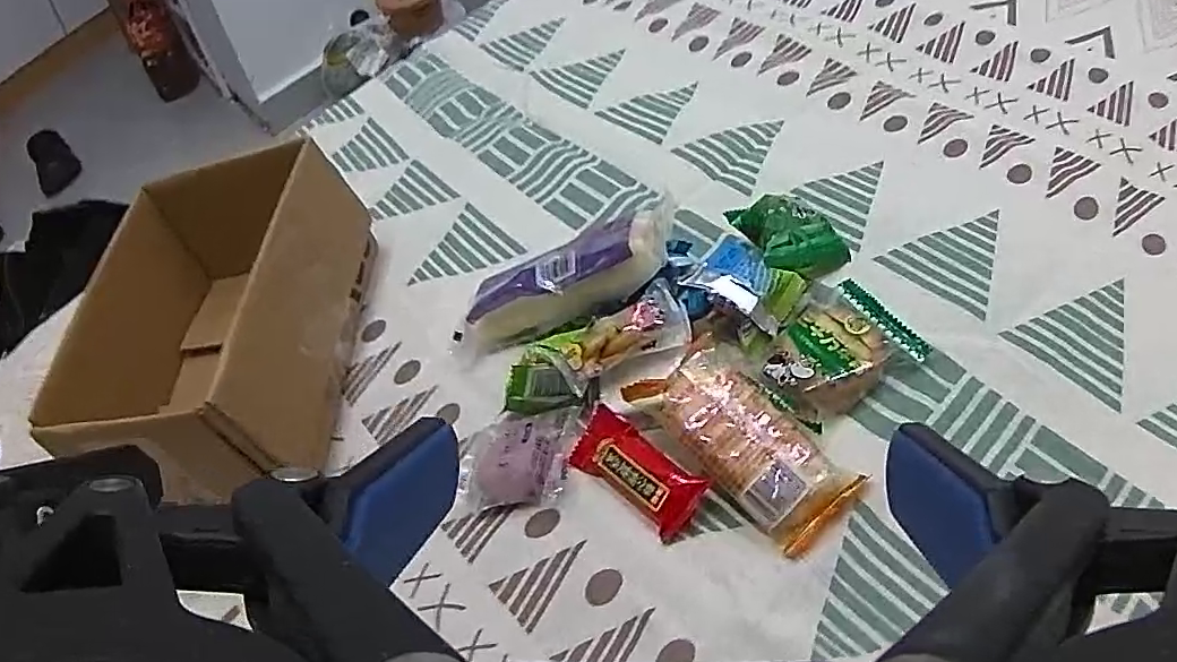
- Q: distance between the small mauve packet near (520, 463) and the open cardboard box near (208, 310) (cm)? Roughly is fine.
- Roughly 31 centimeters.
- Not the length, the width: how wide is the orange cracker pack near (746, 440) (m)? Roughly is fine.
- Around 0.04 meters across.
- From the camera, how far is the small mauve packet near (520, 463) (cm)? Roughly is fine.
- Its depth is about 36 centimeters.
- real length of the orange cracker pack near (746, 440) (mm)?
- 92 millimeters, roughly.
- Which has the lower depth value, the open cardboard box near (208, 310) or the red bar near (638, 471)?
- That's the red bar.
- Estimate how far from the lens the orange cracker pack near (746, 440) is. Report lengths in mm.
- Maybe 345 millimeters.
